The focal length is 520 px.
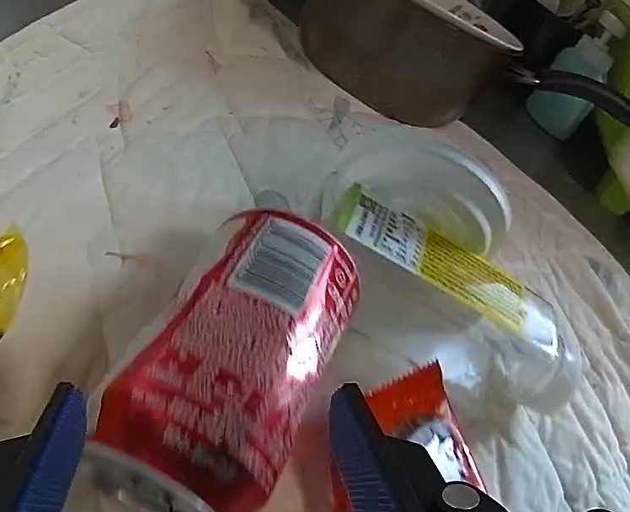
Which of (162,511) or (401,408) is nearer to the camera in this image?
(162,511)

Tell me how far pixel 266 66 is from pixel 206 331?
28.2 cm

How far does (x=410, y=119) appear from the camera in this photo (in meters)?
0.394

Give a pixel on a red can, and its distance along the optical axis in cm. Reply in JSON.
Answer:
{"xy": [237, 362], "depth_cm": 14.2}

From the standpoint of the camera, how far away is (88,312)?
201mm

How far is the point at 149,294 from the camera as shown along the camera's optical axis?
0.218 metres

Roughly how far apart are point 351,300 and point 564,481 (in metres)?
0.180

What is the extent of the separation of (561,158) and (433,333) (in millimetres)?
361

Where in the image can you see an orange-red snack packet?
(427,434)

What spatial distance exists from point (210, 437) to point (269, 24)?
15.03 inches

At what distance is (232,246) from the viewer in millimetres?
173

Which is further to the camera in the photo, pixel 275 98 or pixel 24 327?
pixel 275 98

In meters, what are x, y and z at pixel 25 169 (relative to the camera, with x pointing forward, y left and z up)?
(0.228, 0.143, 0.045)

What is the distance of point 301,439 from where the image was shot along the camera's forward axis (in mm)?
206

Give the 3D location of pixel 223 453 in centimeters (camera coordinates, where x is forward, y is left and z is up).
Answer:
(12.6, 2.2, -5.1)

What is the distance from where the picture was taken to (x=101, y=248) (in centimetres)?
22.2

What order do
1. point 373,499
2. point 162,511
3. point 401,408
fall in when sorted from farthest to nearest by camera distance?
1. point 401,408
2. point 162,511
3. point 373,499

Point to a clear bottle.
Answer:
[447,265]

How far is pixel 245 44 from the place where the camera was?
384mm

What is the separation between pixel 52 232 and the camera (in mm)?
216
